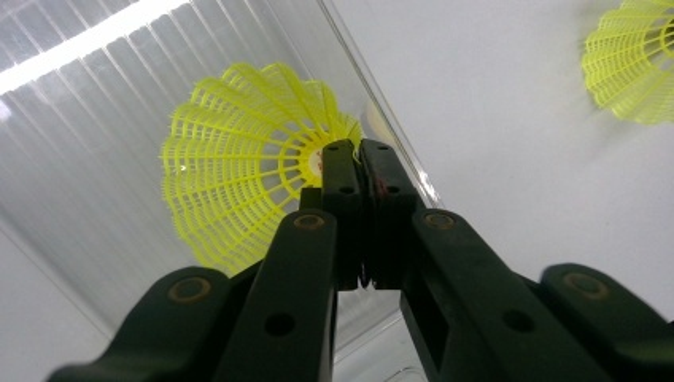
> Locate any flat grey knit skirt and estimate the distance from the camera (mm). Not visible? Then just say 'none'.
none
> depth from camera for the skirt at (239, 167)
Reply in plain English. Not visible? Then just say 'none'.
161 millimetres or so.
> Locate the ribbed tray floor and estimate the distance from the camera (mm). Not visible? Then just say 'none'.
(88, 88), 144 millimetres
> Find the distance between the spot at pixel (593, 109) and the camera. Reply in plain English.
Depth: 196 millimetres.
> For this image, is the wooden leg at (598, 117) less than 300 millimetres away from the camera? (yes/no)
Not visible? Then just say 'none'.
none
